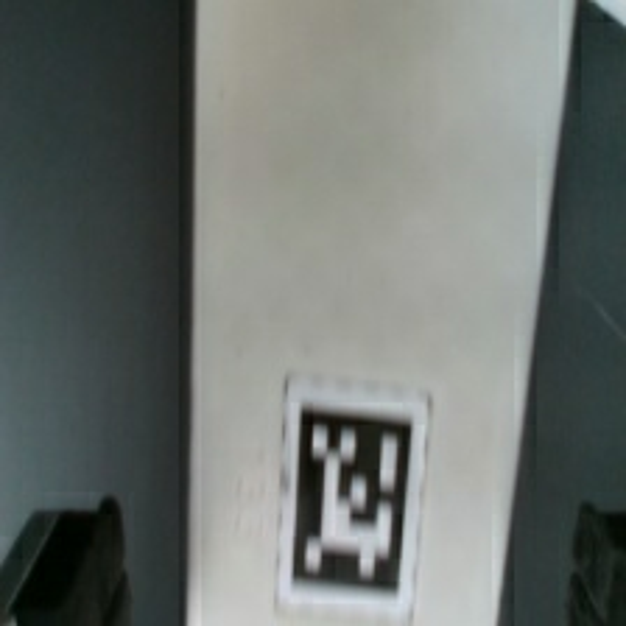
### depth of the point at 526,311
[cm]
7.9 cm

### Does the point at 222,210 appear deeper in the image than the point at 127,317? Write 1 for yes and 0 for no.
0

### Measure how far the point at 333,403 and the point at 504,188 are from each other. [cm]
3.6 cm

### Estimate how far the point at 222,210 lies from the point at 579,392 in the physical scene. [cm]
9.4 cm

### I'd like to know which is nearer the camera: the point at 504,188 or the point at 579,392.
The point at 504,188

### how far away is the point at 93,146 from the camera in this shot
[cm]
10.1 cm

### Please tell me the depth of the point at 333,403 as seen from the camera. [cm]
8.1 cm

